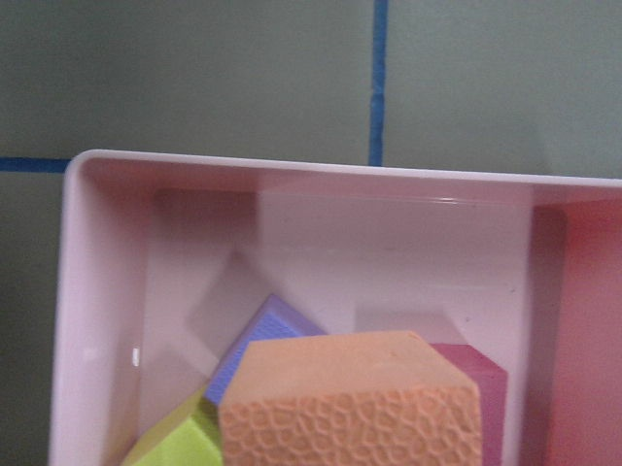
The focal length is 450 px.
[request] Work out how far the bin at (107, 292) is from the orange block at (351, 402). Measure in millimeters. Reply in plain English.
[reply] Approximately 183 mm.
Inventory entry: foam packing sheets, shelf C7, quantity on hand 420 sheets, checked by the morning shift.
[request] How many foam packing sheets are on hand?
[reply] There are 420 sheets on hand.
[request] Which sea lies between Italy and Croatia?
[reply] The Adriatic Sea lies between Italy and Croatia.
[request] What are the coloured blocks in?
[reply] In a pink plastic bin
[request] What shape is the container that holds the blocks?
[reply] It looks rectangular with rounded corners.
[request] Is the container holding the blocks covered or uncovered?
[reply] It is uncovered, so the blocks inside can be seen.
